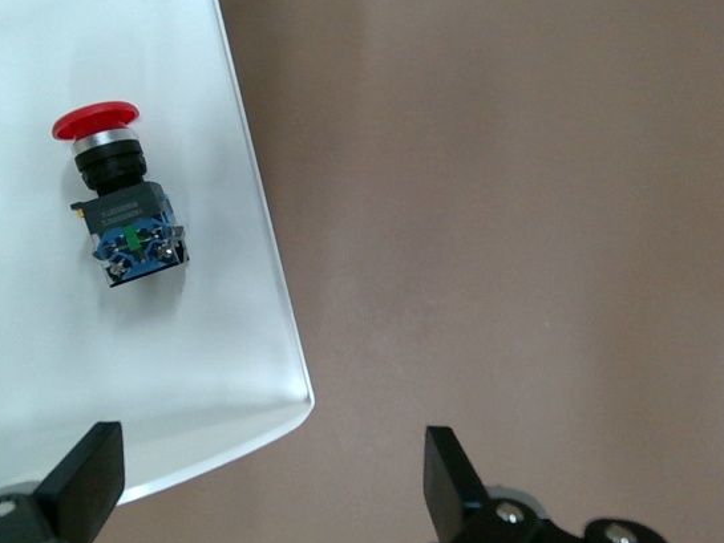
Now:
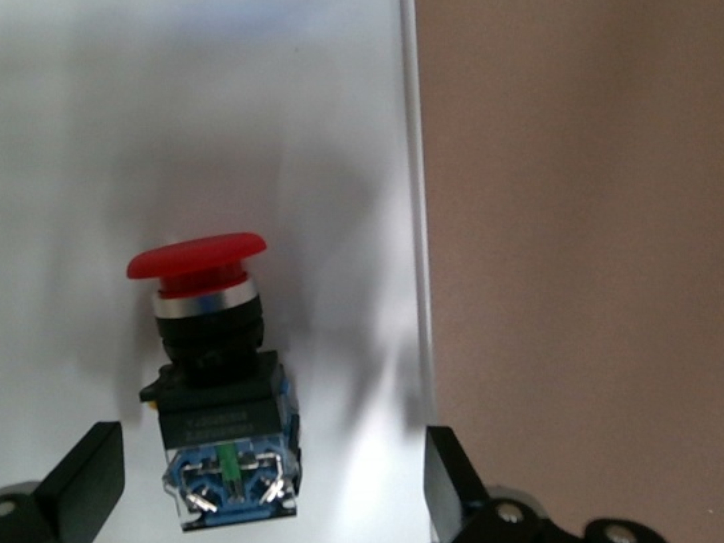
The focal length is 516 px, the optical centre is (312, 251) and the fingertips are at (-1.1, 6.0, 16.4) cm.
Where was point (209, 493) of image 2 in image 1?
[124, 262]
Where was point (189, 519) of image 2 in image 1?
[113, 281]
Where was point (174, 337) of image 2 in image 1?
[85, 164]
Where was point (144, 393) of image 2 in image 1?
[73, 205]
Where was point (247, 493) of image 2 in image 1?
[147, 255]
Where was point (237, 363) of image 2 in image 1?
[127, 176]
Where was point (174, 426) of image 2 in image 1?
[94, 218]
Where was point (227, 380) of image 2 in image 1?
[123, 188]
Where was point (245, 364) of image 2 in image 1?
[132, 176]
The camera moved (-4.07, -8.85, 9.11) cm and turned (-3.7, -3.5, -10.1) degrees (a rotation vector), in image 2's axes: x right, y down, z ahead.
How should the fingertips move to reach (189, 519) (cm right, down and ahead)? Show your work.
In image 1: (113, 281)
Lens distortion: small
Corrected for the turn = (113, 281) rotated by (3.7, 3.5, 10.1) degrees = (149, 216)
Shift in y = 216 − 519 = -303 px
Pixels from centre = 216 − 251 = -35 px
Depth = (focal length × move down − pixels from centre × move ahead) / shift = (516 × (-8.85) − (-35) × 9.11) / (-303) = (-4566.6 − (-318.85)) / (-303) = -4247.75 / (-303) = 14.0 cm
Right of the camera = (x − centre x) × depth / focal length = (189 − 312) × 14.0 / 516 = -3.3 cm
Down from the camera = (y − centre y) × depth / focal length = (519 − 251) × 14.0 / 516 = 7.3 cm
Offset = (right, down, depth) − fingertips = (-3.3, 7.3, 14.0) − (-1.1, 6.0, 16.4) = (-2.2, 1.3, -2.4) cm
Would closing now pinch that exact spot? maybe
